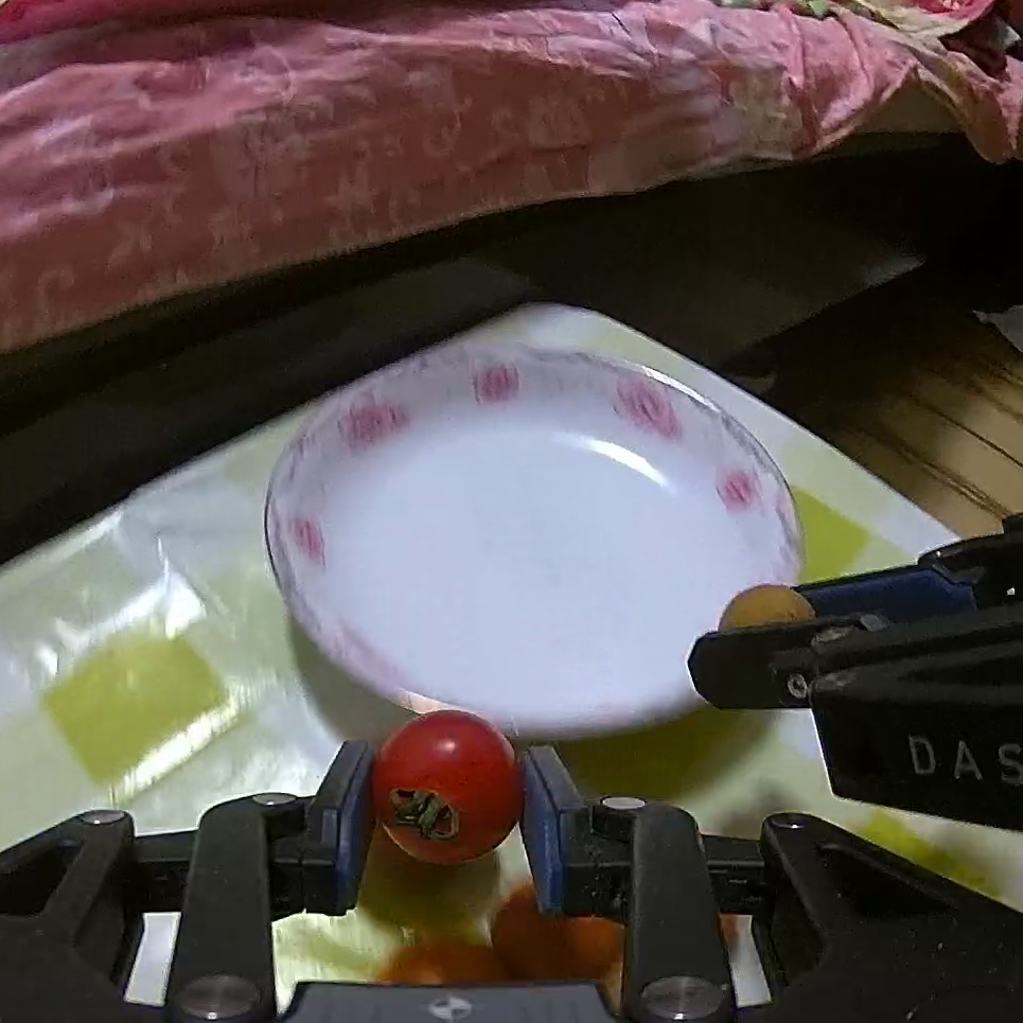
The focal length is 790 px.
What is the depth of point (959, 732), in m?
0.09
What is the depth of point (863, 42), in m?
0.49
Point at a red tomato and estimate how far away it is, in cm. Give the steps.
Pixel: (444, 778)
Edges: (431, 714), (462, 861)
Size in pixels = sqrt((462 - 431)**2 + (861 - 714)**2) = 150 px
True size ~ 2.9 cm
Depth = focal length * true size / size in pixels = 790 * 2.9 / 150 = 15.3 cm
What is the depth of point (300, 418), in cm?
33.0
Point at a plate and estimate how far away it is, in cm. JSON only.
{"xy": [509, 534], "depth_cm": 28.8}
